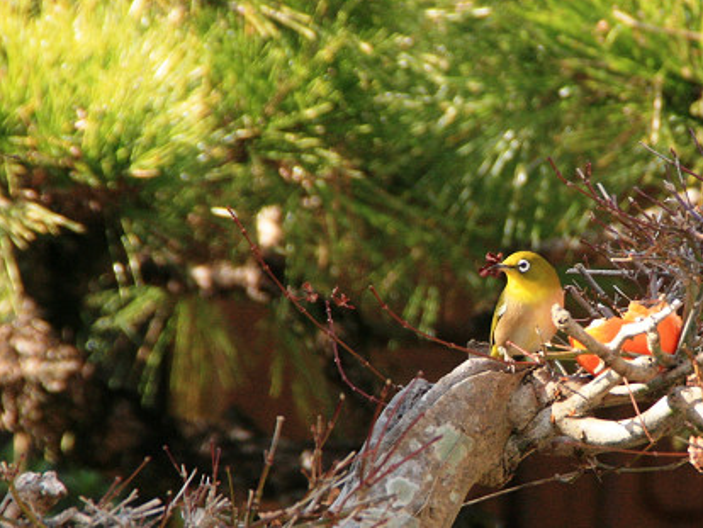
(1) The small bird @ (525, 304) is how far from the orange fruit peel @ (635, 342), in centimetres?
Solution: 8.3 cm
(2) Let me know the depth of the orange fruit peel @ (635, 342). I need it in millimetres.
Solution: 1113 mm
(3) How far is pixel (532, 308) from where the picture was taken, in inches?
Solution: 43.0 in
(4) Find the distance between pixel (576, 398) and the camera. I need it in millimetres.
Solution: 1111 mm
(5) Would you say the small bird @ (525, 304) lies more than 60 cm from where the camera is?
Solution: yes
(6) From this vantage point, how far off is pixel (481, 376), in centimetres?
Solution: 113.1 cm
